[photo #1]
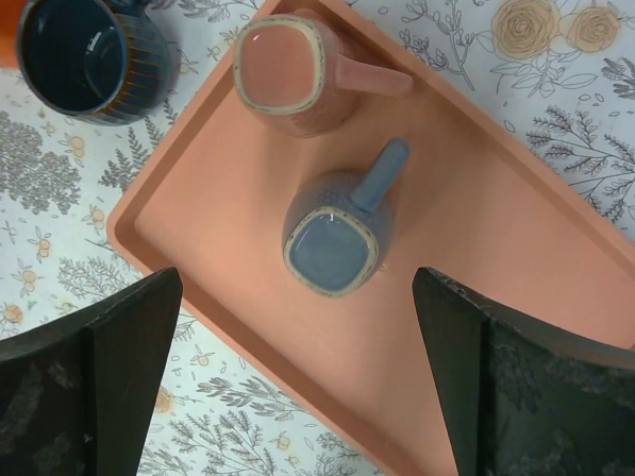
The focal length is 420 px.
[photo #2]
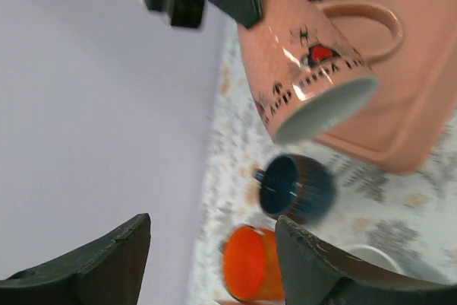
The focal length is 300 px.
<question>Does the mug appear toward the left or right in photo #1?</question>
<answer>left</answer>
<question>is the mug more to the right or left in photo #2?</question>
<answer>right</answer>
